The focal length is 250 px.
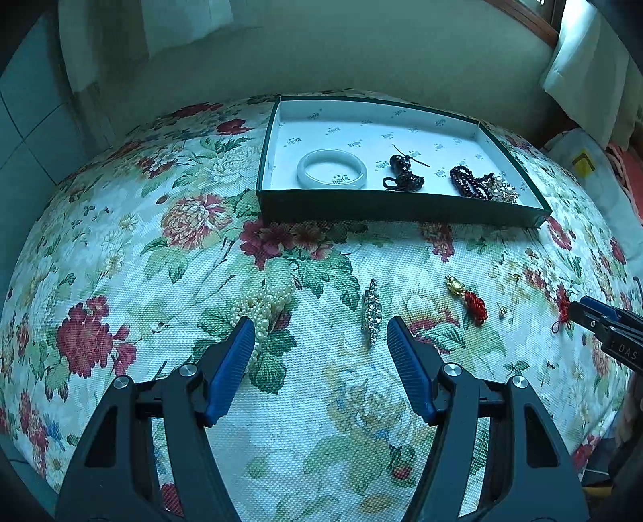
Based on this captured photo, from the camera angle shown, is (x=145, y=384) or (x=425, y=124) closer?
(x=145, y=384)

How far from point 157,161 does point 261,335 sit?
0.921 feet

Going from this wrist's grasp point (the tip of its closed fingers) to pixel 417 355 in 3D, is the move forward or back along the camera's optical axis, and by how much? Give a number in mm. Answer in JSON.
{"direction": "back", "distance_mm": 47}

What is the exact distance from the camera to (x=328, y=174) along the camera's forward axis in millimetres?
240

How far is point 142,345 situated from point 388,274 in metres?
0.19

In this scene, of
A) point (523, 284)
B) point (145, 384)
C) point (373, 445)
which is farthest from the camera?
point (523, 284)

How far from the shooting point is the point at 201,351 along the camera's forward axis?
0.14 meters

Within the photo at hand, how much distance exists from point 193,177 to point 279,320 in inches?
7.46

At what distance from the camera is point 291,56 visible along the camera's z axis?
386 millimetres

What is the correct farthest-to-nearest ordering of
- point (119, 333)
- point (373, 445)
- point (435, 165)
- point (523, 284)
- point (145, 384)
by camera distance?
point (435, 165) → point (523, 284) → point (119, 333) → point (373, 445) → point (145, 384)

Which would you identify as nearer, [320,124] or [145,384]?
[145,384]

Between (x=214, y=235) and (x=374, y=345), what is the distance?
0.497 ft

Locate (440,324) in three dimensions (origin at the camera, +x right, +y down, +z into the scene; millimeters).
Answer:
(86, 47, 161)

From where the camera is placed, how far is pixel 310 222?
0.676 feet

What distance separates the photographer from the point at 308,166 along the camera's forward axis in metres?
0.25

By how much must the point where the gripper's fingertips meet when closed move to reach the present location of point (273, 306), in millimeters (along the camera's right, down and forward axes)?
(-30, -5, 21)

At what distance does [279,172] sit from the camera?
0.24 metres

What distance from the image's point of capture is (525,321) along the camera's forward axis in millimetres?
161

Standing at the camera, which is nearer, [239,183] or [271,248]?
[271,248]

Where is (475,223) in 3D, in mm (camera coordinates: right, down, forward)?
(158, -37, 218)

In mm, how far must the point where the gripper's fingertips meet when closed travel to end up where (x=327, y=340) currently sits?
29

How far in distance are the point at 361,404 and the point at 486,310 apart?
125 mm

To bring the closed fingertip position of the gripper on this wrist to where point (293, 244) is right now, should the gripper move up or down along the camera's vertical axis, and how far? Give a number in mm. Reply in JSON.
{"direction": "up", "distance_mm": 46}

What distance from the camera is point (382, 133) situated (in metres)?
0.30

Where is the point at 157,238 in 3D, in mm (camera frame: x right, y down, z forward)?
(-150, -19, 190)

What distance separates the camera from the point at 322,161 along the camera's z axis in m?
0.25

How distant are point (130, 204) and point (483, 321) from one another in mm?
365
